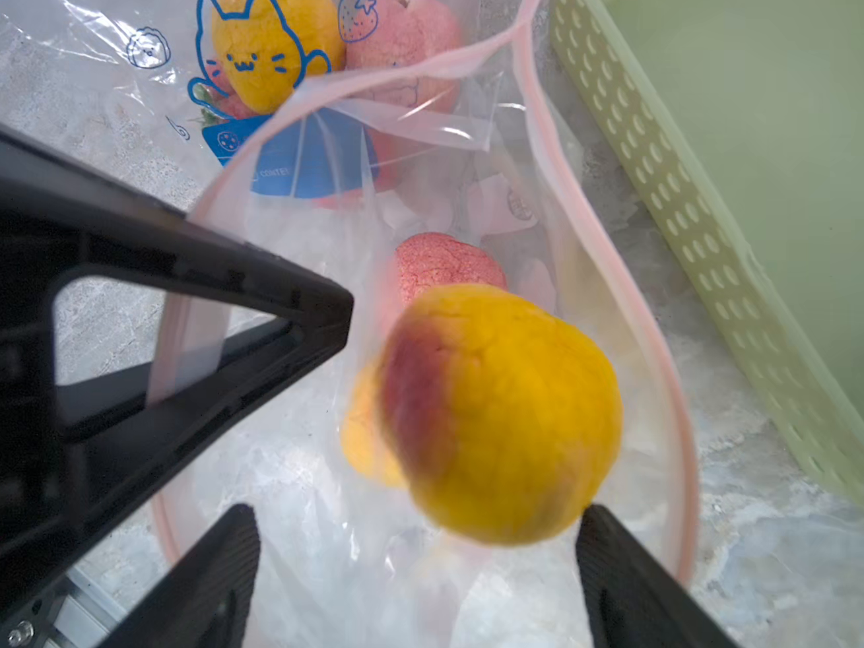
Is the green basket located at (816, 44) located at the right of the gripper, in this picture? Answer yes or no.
yes

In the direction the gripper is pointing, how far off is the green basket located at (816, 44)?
0.219 m or so.

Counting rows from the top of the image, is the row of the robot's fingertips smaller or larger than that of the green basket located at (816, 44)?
The row number is larger for the robot's fingertips.

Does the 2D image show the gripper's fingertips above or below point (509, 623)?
In the 2D image, the gripper's fingertips are above point (509, 623).

